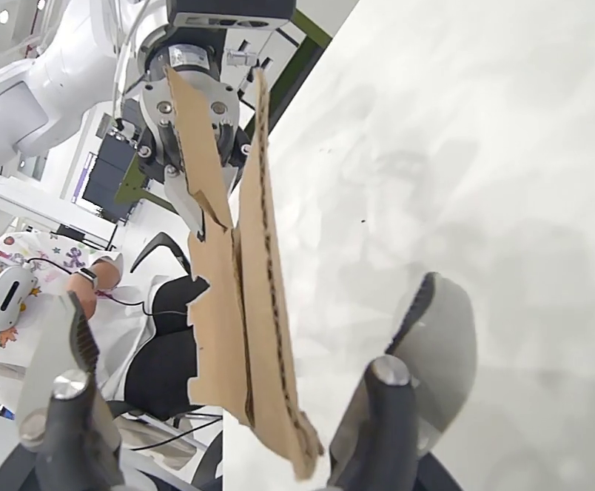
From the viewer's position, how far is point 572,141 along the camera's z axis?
0.220 m

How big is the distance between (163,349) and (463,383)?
0.791m

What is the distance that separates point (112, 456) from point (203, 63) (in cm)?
27.3

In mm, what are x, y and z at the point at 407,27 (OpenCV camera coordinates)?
(115, -233, 402)

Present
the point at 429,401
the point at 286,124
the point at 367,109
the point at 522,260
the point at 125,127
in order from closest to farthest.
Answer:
1. the point at 429,401
2. the point at 522,260
3. the point at 125,127
4. the point at 367,109
5. the point at 286,124

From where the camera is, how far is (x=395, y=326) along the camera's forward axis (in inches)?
10.36

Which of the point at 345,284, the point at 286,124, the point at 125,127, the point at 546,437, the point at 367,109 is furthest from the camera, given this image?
the point at 286,124

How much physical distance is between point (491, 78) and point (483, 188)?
0.096 meters

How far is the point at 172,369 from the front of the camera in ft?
2.438

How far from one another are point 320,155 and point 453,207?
0.218 meters

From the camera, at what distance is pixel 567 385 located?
0.551 ft

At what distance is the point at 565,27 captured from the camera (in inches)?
10.03

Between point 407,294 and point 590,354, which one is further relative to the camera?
point 407,294

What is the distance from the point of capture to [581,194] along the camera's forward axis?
0.667ft

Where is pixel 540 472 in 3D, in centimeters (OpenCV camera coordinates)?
(11.2, 10.2, 15.9)

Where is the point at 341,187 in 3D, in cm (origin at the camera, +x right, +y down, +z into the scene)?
(4.5, -6.3, 39.3)

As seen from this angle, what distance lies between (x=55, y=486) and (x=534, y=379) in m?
0.206

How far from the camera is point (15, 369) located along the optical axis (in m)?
0.706

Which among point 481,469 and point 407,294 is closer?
point 481,469

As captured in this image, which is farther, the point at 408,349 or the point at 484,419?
the point at 484,419

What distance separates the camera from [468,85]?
1.001 feet

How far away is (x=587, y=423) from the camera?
6.10 inches

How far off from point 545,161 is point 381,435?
22.4 centimetres
